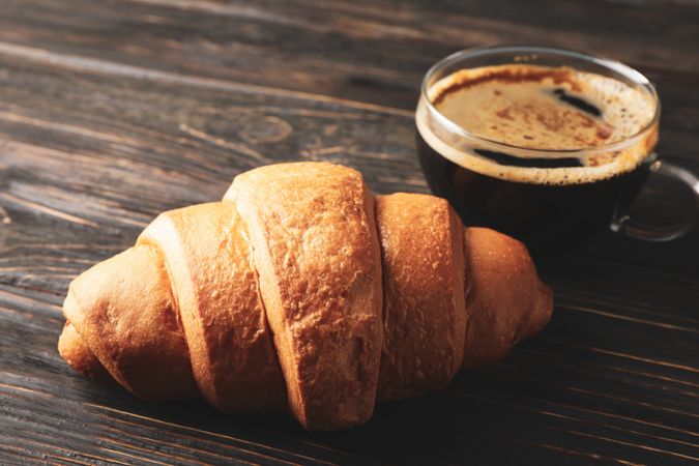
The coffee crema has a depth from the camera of 16.6 in.
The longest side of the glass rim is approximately 3.4 in.
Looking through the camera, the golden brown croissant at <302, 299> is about 13.6 in away.
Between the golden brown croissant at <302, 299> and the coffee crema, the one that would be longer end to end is the golden brown croissant.
